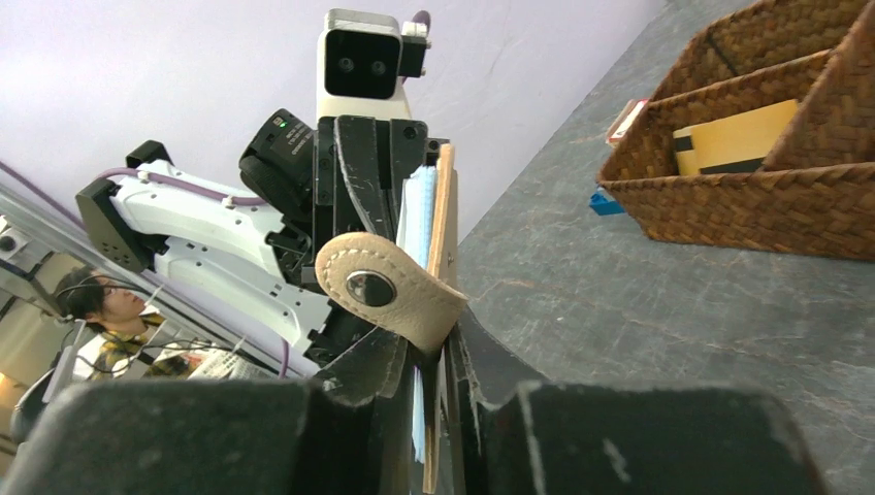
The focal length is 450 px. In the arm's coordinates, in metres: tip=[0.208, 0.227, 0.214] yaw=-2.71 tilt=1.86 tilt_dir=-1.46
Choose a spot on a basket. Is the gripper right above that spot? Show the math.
Basket: pixel (794, 206)
Spot straight below the gripper: below the image
Error right in the image ~ 0.132 m
Error up in the image ~ 0.104 m
Image right, in the arm's axes = (cos(yaw), sin(yaw)) = (cos(-2.71), sin(-2.71)) = (-0.908, -0.418)
Image up, in the arm's axes = (-sin(yaw), cos(yaw)) = (0.418, -0.908)
Move = error right * image right + error up * image up = 0.132 * (-0.908, -0.418) + 0.104 * (0.418, -0.908) = (-0.076, -0.150) m
New position = tip + move = (0.208, 0.227) + (-0.076, -0.150) = (0.132, 0.077) m
Length of the move = sqrt((-0.076)**2 + (-0.150)**2) = 0.168 m
Lined up (within 0.02 m)? 0.168 >= 0.02, so no
